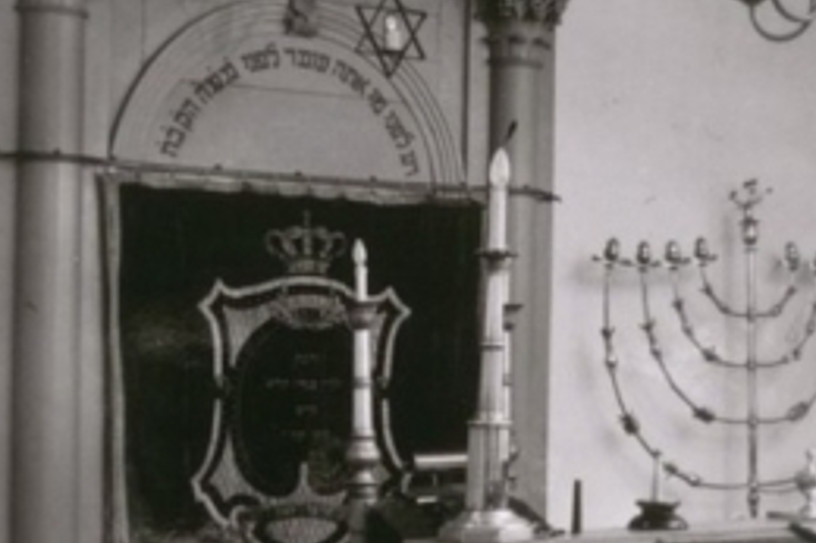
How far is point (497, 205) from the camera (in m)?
3.133
